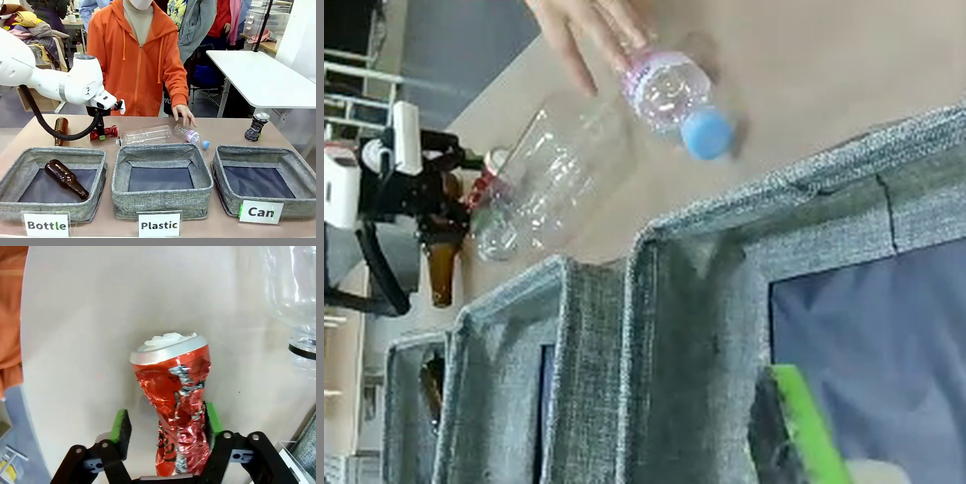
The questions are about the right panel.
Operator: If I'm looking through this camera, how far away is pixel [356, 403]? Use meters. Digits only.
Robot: 2.153
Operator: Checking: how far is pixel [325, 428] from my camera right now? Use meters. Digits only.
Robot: 2.308
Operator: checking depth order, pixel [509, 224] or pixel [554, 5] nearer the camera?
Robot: pixel [554, 5]
